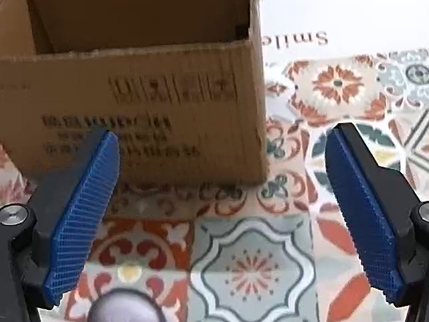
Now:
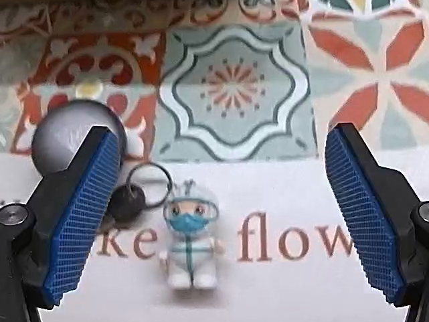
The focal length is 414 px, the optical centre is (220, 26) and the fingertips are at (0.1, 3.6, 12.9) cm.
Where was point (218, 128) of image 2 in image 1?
[239, 310]
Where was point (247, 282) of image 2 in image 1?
out of view
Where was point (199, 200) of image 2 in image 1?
out of view
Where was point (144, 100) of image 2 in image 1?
[178, 284]
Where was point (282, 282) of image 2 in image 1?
out of view
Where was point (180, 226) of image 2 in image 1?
out of view
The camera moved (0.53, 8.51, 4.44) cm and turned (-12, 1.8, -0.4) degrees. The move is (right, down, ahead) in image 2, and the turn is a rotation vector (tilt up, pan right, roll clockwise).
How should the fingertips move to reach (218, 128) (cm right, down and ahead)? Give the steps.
Match in image 1: (239, 310)
Lens distortion: too large to triangulate
Depth ≈ 22.6 cm
Right of the camera = (x − centre x) × depth ÷ focal length = (218 − 220) × 22.6 ÷ 414 = -0.1 cm
Down from the camera = (y − centre y) × depth ÷ focal length = (128 − 26) × 22.6 ÷ 414 = 5.6 cm
From the fingertips = (right, down, depth) − fingertips = (-0.1, 5.6, 22.6) − (0.1, 3.6, 12.9) = (-0.2, 2.0, 9.7) cm
Would closing now pinch that exact spot? no
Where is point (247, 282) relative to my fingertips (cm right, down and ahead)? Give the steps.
Match in image 1: out of view, so can't triangulate
Depth ≈ 16.5 cm
Right of the camera ≈ 1.3 cm
Down from the camera ≈ 11.9 cm
From the fingertips = (right, down, depth) − fingertips = (1.3, 11.9, 16.5) − (0.1, 3.6, 12.9) = (1.2, 8.3, 3.6) cm
Would closing now pinch that exact spot? no
